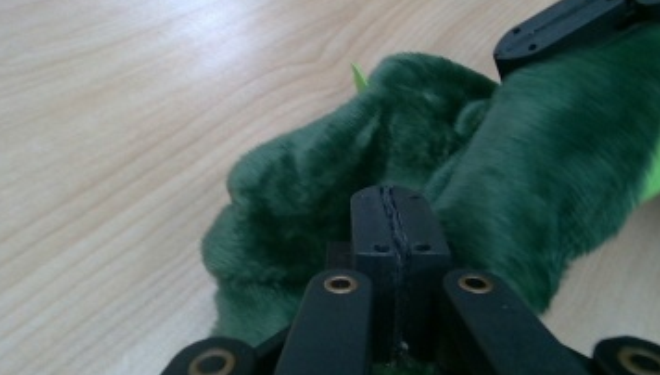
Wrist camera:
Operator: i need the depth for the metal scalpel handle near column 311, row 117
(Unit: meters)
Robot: Not in frame.
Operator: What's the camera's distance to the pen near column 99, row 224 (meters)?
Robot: Not found.
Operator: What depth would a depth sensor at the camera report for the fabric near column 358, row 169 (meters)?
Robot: 0.145
